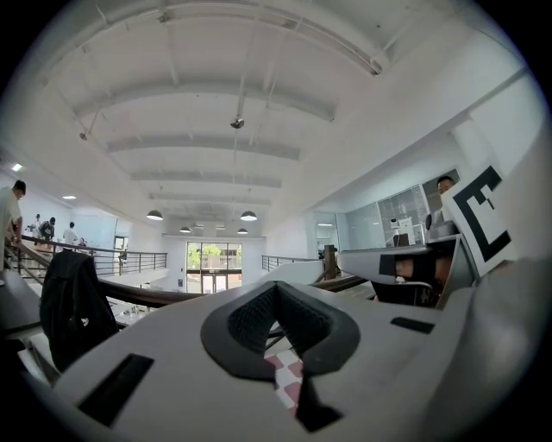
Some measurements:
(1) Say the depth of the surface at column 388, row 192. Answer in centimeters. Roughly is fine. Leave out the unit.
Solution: 275
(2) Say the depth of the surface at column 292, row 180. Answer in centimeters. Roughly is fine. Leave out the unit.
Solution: 390
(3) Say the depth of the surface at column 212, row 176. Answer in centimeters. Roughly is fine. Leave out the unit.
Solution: 389
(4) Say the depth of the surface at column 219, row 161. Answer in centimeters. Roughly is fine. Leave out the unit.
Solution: 332
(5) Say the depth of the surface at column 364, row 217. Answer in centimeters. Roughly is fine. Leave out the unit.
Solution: 366
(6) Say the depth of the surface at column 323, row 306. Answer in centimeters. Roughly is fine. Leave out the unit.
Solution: 6
